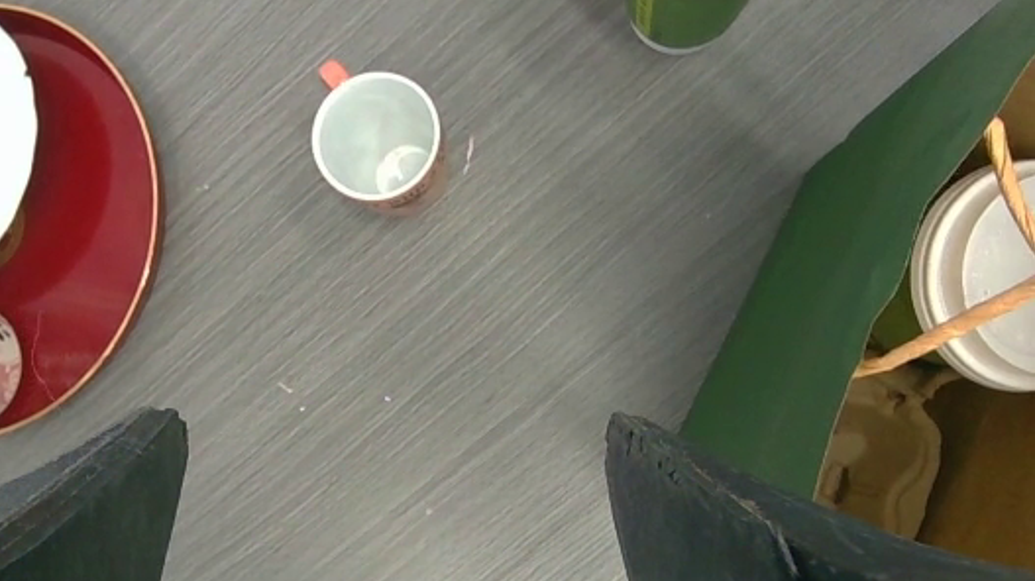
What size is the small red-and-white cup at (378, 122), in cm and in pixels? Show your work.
True size ≈ 7.6 cm
Edges: (367, 202), (386, 72)
Apparent size = √((386 − 367)² + (202 − 72)²) = 131 px
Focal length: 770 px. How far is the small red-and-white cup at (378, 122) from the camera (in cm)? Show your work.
Distance = focal length × true size / apparent size = 770 × 7.6 / 131 = 44.7 cm
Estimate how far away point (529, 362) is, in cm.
46.4
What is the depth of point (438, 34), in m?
0.49
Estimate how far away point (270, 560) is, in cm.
48.7
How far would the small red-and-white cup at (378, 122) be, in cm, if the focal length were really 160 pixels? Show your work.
Distance = focal length × true size / apparent size = 160 × 7.6 / 131 = 9.3 cm
